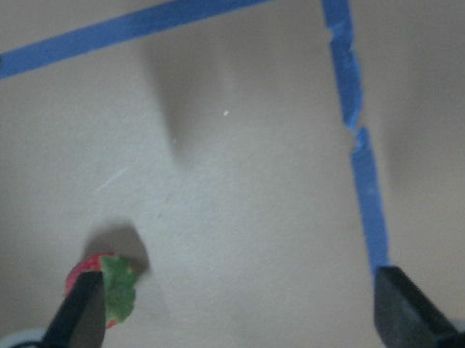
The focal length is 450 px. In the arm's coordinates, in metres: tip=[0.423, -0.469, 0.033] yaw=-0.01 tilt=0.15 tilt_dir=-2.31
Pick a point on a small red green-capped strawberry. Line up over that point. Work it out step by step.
Small red green-capped strawberry: pixel (119, 275)
Going straight down, the gripper lands at: (239, 228)
Gap right in the picture: about -0.052 m
Gap up in the picture: about -0.017 m
Picture right, in the arm's axes = (cos(yaw), sin(yaw)) = (cos(-0.01), sin(-0.01)) = (1.000, -0.010)
Picture up, in the arm's axes = (-sin(yaw), cos(yaw)) = (0.010, 1.000)
Move = gap right * picture right + gap up * picture up = -0.052 * (1.000, -0.010) + (-0.017) * (0.010, 1.000) = (-0.052, -0.016) m
New position = tip + move = (0.423, -0.469) + (-0.052, -0.016) = (0.371, -0.485) m
Distance to move = sqrt((-0.052)^2 + (-0.016)^2) = 0.054 m
Lined up before moving (within 0.02 m)? 0.054 >= 0.02, so no
